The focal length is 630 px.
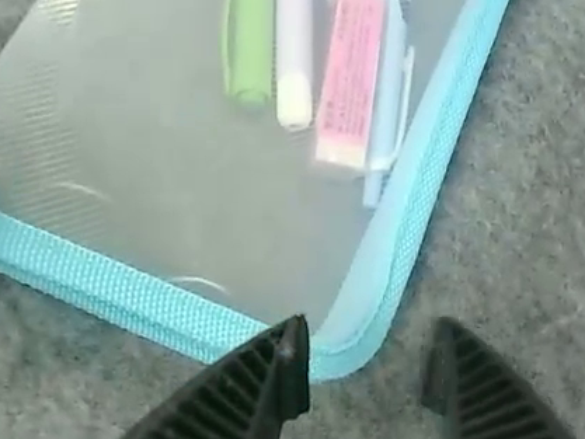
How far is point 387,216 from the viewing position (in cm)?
20.0

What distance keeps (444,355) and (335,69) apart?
4.98 inches

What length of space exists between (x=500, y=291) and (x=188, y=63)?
0.127m

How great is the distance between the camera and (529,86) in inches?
9.05

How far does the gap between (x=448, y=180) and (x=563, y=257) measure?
4.9 centimetres

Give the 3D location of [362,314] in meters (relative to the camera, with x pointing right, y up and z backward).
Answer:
(0.021, -0.028, -0.186)

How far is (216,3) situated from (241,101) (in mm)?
36

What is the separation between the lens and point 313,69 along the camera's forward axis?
0.711ft

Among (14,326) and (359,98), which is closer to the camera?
(14,326)

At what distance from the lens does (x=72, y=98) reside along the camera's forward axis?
20.2cm

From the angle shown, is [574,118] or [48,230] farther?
[574,118]

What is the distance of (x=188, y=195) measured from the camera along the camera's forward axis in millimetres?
200

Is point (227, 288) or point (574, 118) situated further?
point (574, 118)

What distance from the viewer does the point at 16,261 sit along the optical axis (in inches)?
6.91

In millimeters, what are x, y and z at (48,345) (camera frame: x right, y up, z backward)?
(-67, -35, -183)

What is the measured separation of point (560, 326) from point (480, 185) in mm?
56

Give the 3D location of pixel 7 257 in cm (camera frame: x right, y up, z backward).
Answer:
(-7.4, -1.0, -17.5)

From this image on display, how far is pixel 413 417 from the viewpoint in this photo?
0.192m

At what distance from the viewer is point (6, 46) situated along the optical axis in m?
0.203

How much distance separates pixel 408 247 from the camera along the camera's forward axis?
0.194 meters
